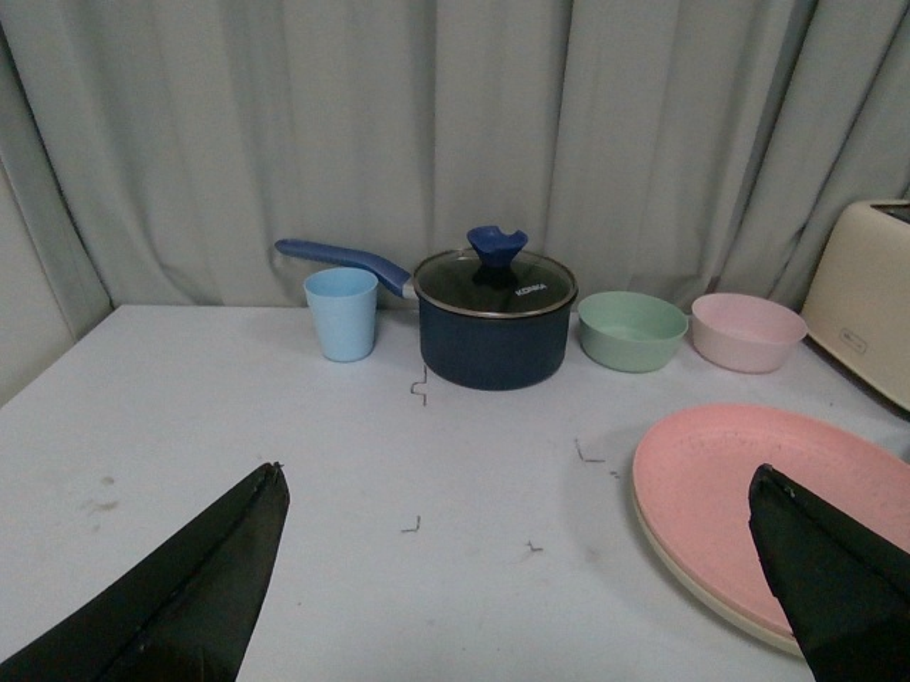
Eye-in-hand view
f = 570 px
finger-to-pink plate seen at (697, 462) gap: 42.3 cm
